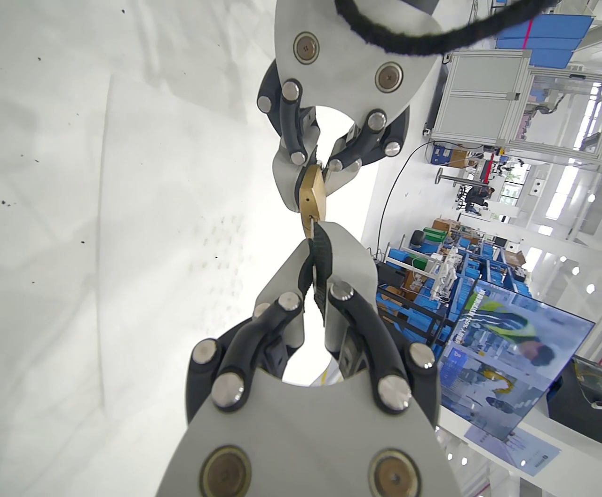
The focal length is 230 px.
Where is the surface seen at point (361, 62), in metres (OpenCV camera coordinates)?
(0.027, -0.079, 0.098)

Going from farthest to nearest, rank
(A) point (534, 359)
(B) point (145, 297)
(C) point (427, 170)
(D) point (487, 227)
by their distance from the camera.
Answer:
(D) point (487, 227) > (C) point (427, 170) > (A) point (534, 359) > (B) point (145, 297)

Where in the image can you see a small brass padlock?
[312,196]

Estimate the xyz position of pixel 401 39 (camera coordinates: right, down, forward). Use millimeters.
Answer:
(42, -83, 89)

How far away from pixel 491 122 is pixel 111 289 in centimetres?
328.7

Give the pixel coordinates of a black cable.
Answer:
(424, 44)

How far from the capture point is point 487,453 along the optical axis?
226.3cm

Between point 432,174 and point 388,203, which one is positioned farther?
point 432,174

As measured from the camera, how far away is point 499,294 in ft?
5.867

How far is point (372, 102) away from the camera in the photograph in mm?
108

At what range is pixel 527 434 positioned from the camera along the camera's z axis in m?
2.022

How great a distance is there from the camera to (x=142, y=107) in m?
0.150

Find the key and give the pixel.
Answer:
(312, 230)

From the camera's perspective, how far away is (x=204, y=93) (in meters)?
0.176

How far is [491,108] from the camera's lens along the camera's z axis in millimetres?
2244

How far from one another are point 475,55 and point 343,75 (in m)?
3.454

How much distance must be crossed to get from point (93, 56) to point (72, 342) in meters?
0.204

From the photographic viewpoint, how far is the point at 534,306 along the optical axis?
1680 mm

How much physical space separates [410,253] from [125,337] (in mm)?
3729

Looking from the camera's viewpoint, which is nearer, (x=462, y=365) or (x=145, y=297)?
(x=145, y=297)
